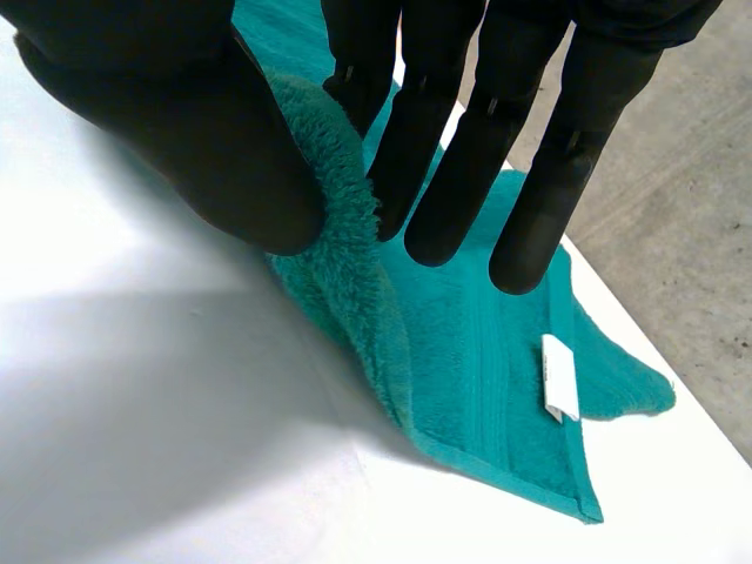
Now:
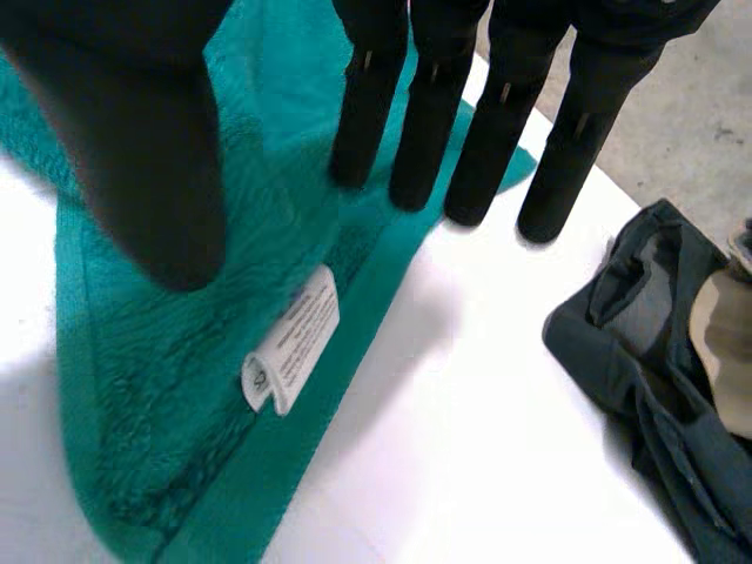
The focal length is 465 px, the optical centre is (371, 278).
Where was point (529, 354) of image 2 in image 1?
out of view
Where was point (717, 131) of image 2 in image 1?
out of view
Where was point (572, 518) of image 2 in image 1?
out of view
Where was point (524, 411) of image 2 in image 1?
out of view
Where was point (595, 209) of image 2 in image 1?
out of view
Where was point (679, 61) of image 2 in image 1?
out of view
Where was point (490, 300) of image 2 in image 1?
out of view
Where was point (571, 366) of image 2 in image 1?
out of view
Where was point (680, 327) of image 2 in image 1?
out of view
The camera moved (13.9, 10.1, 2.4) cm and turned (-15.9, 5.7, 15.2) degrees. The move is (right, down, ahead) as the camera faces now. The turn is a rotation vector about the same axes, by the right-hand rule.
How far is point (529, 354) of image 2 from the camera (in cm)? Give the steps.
Match in image 1: out of view, so can't triangulate
Depth ≈ 22.5 cm
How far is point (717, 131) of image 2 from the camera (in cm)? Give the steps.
Match in image 1: out of view, so can't triangulate
Depth ≈ 48.3 cm
